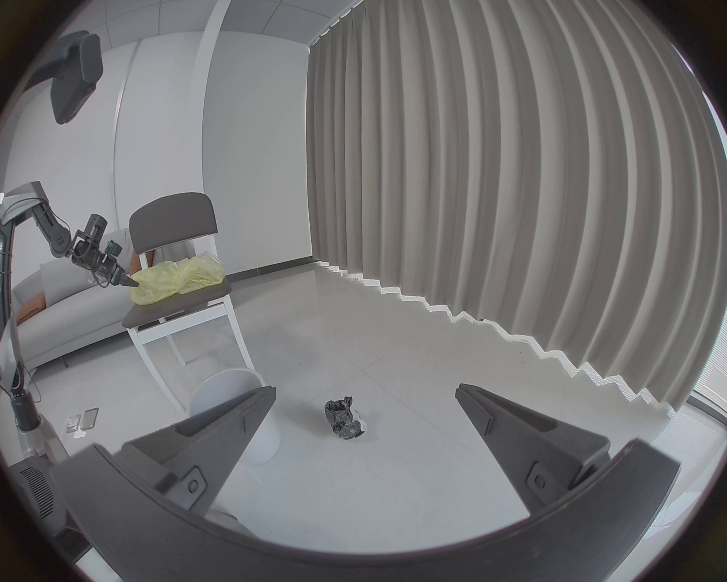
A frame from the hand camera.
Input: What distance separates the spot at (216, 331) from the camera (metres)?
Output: It's about 1.064 m away.
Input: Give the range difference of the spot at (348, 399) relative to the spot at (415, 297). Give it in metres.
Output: I'd say -0.935 m.
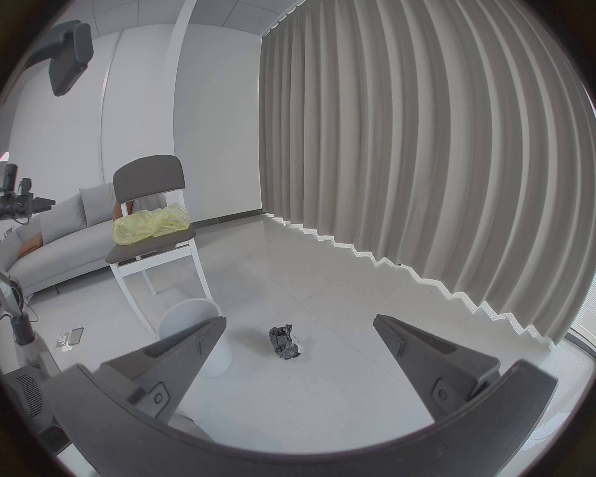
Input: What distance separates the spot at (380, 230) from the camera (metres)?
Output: It's about 1.086 m away.
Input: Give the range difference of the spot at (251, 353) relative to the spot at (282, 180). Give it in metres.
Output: I'd say -1.320 m.
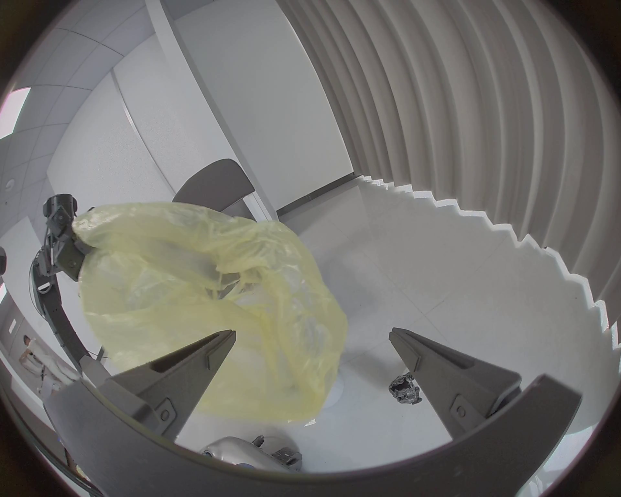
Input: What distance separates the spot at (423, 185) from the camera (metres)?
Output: It's about 1.143 m away.
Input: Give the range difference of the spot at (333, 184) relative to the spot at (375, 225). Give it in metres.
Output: I'd say 0.874 m.
